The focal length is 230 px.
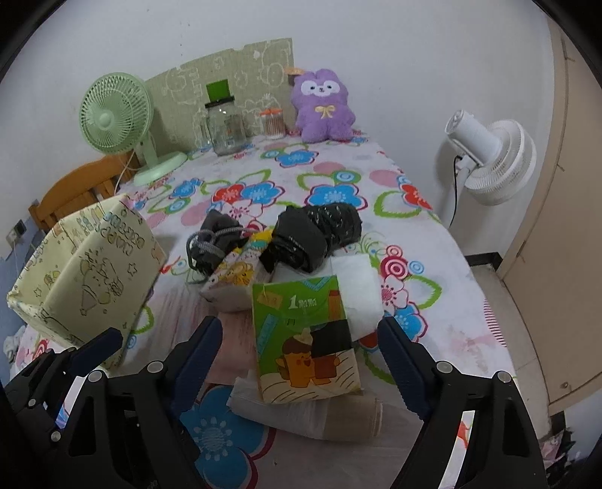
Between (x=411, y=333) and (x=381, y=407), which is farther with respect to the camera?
(x=411, y=333)

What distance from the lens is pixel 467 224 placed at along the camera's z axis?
0.833 metres

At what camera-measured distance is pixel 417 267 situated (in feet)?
0.650

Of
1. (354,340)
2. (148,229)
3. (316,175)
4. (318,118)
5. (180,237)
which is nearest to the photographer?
(354,340)

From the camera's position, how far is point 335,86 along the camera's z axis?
1.415 ft

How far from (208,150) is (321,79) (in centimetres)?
36.0

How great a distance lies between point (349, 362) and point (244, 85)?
0.663 metres

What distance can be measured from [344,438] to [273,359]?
0.216 ft

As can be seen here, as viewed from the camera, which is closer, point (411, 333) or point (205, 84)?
point (411, 333)

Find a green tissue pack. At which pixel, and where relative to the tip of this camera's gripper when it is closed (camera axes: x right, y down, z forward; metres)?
(304, 339), offset (0.002, 0.007, -0.012)

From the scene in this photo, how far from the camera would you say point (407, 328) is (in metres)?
0.158

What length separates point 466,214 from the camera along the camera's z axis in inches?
31.31

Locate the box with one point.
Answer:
(85, 274)

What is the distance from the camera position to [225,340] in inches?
6.34

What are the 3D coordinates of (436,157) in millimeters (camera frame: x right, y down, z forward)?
(457, -336, 622)

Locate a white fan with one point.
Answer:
[489,158]

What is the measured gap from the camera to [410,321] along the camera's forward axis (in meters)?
0.161

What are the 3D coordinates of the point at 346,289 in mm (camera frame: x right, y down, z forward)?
(34, 23, 162)

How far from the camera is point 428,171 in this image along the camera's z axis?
661mm

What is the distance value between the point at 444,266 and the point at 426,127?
604 millimetres
